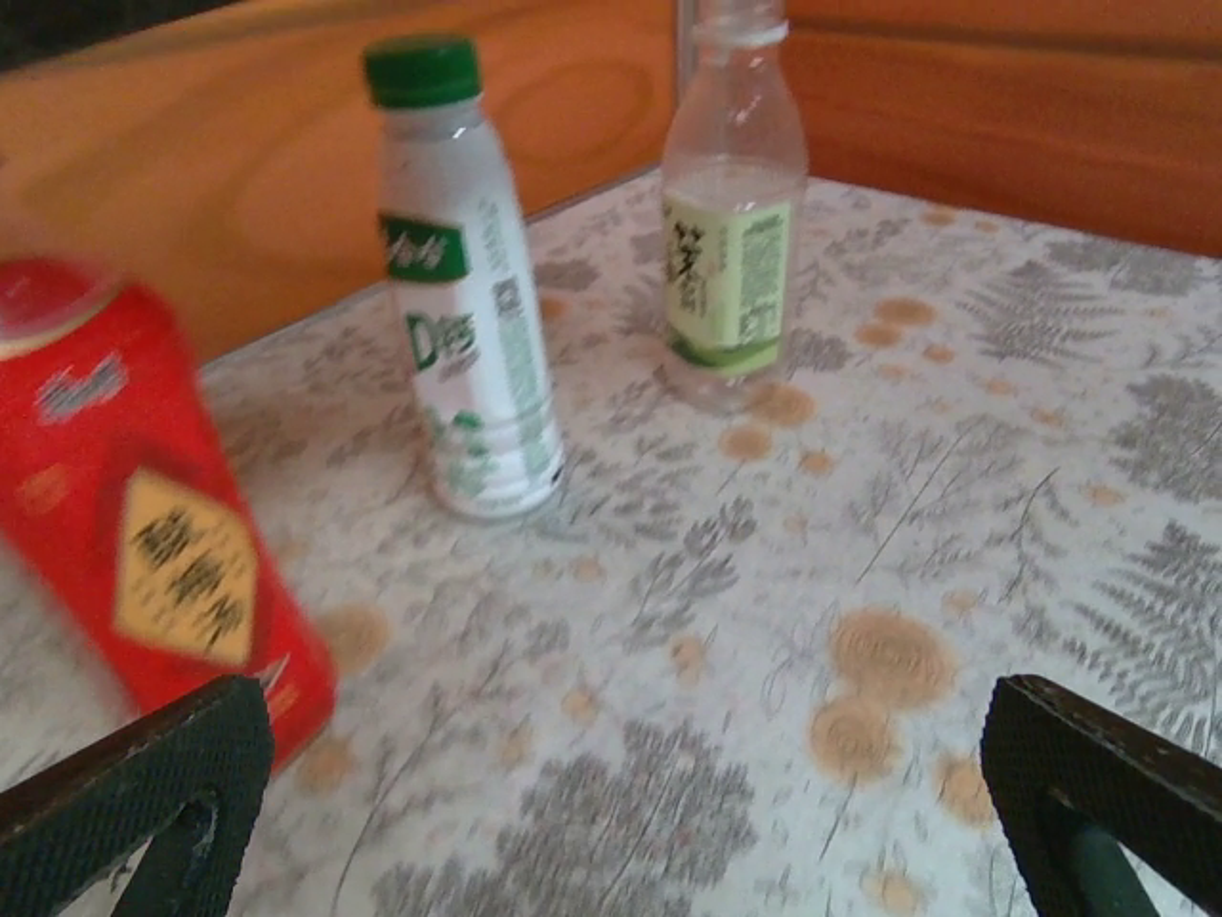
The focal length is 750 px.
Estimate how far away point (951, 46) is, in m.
0.62
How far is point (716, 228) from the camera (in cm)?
34.7
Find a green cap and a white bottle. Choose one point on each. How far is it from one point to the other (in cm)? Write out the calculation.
Green cap: pixel (421, 69), depth ≈ 24.4 cm
White bottle: pixel (466, 365), depth ≈ 29.9 cm
Gap across the image ≈ 9.1 cm
Depth gap = 29.9 − 24.4 = 5.5 cm
Total distance = √(gap across the image² + depth gap²) = √(9.1² + 5.5²) = 10.6 cm
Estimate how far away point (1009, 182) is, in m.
0.64
